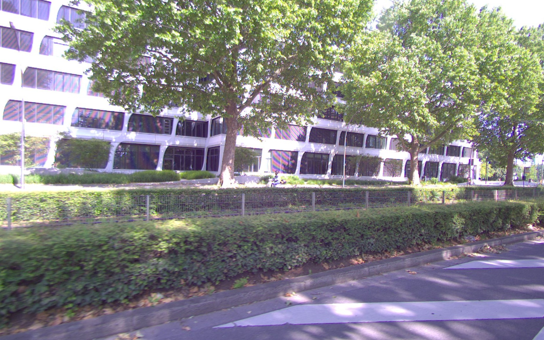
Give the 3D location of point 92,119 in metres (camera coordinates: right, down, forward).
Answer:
(-20.77, -5.61, 34.90)

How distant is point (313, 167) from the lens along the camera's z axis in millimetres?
44585

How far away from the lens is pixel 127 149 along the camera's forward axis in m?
37.2

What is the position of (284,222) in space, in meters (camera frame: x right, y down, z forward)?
(0.19, 0.73, 4.39)

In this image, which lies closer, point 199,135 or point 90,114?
point 90,114

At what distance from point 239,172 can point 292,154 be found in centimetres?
1217

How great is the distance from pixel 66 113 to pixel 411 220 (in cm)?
3799

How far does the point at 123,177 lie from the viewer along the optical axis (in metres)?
24.2

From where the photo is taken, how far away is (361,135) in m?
49.7

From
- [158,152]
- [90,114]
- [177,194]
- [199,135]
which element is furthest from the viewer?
[199,135]

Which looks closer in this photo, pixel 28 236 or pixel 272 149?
pixel 28 236

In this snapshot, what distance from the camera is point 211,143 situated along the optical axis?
3914 centimetres

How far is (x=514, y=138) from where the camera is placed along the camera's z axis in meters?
47.4

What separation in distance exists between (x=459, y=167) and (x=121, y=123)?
5593 centimetres

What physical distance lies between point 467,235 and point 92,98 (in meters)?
38.4

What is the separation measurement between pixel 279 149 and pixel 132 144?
1874 cm

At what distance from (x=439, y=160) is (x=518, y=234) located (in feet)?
196

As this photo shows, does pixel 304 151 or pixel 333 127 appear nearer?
pixel 304 151

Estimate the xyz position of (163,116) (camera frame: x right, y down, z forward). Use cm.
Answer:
(-1401, -660, 3904)

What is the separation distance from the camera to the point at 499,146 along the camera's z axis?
2111 inches

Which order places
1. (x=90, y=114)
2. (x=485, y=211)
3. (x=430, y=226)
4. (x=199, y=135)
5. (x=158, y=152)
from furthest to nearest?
(x=199, y=135), (x=158, y=152), (x=90, y=114), (x=485, y=211), (x=430, y=226)

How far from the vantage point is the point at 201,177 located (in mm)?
27514

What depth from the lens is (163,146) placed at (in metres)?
38.7
